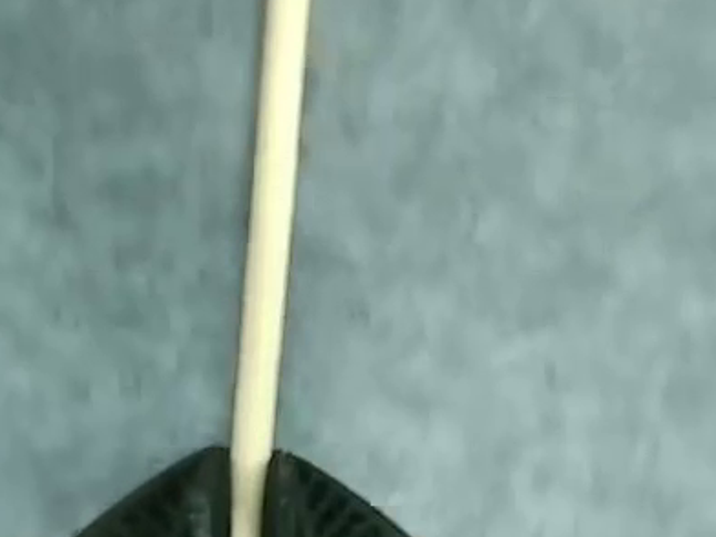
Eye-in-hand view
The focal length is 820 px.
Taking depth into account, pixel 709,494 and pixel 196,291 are 9.3 cm apart.
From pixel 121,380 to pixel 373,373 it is 4.2 cm.
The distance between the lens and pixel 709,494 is 14.2 cm.
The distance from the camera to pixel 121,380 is 13.3 cm.
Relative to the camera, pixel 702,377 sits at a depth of 13.8 cm.
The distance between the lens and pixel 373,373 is 13.3 cm.
